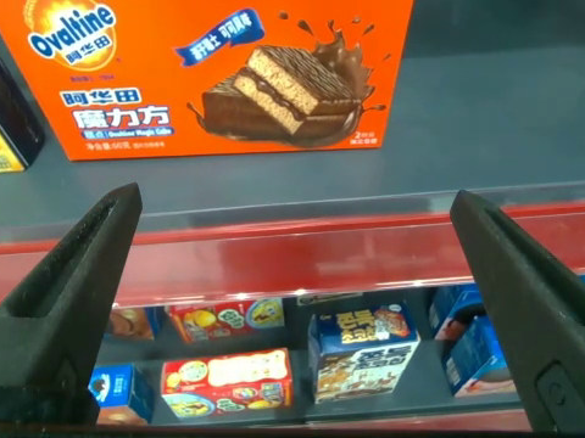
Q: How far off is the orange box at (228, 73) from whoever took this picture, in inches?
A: 6.9 inches
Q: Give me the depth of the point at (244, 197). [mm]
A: 188 millimeters
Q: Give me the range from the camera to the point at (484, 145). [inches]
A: 8.3 inches
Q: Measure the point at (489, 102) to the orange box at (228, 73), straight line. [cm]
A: 15.0 centimeters
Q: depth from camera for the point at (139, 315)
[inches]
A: 19.1 inches
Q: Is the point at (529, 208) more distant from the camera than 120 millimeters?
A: yes
